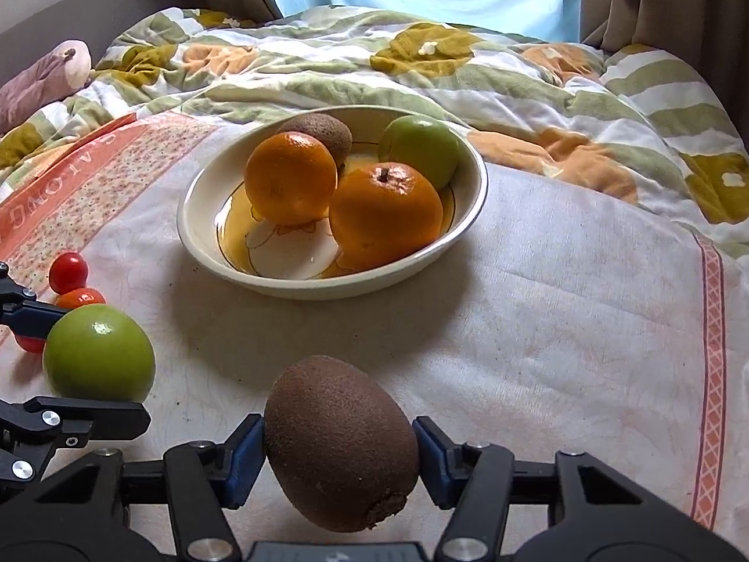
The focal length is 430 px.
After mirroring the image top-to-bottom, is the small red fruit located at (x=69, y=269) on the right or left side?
left

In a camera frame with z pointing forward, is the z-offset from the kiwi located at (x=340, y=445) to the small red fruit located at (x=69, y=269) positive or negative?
positive

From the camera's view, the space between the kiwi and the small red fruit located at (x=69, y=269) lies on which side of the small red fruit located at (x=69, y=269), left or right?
right

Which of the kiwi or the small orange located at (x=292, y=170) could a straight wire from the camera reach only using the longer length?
the small orange

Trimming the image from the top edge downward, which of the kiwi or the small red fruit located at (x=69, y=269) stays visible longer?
the kiwi

